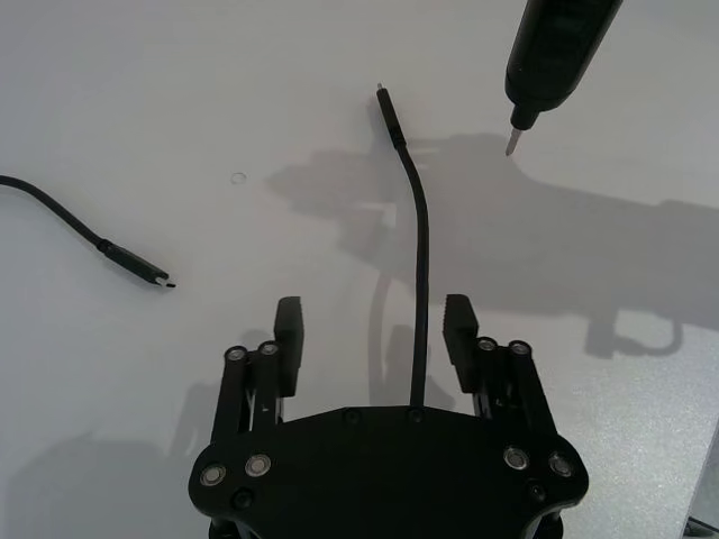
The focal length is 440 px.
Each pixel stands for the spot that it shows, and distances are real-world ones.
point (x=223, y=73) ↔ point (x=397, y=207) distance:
155 mm
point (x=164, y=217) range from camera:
236 mm
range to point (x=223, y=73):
292 mm
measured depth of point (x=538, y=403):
129 mm
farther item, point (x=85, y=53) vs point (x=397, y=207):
point (x=85, y=53)
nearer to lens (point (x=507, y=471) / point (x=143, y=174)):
point (x=507, y=471)
